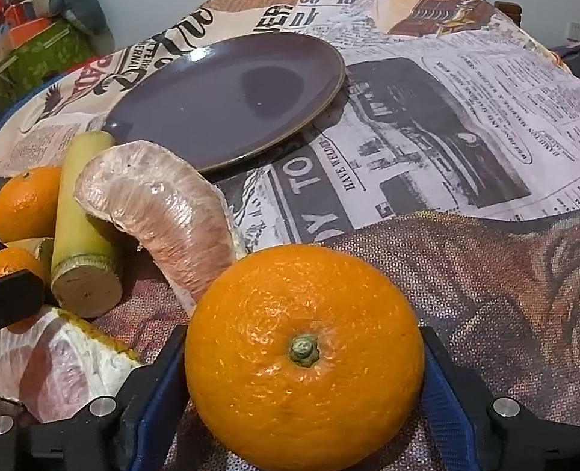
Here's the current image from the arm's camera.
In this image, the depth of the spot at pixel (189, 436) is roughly 4 inches.
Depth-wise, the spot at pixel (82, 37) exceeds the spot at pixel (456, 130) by 46 inches.
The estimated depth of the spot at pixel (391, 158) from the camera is 7 inches.
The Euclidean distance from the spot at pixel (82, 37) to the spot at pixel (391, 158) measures 71 inches.
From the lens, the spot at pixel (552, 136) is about 8 inches away.
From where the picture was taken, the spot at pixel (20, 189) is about 7 inches away.
